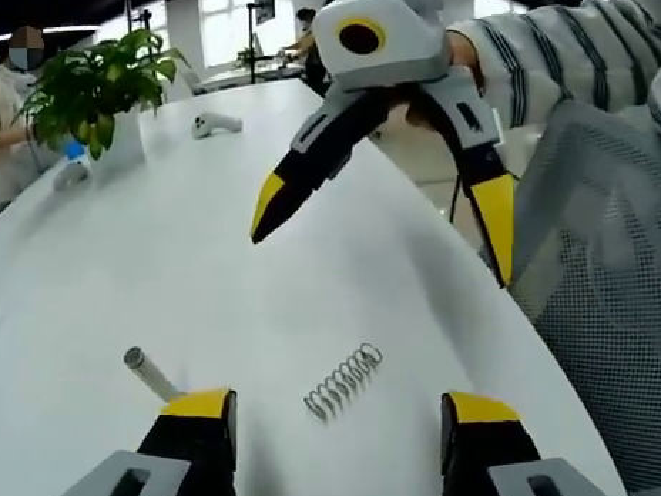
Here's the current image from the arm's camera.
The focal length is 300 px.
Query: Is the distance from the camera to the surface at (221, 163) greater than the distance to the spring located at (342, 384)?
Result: Yep
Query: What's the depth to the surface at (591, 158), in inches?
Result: About 6.5 in
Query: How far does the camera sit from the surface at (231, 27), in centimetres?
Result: About 371.0 cm
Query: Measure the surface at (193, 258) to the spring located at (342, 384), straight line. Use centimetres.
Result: About 18.8 cm
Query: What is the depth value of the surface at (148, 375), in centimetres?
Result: About 12.4 cm
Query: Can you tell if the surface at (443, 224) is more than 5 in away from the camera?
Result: Yep
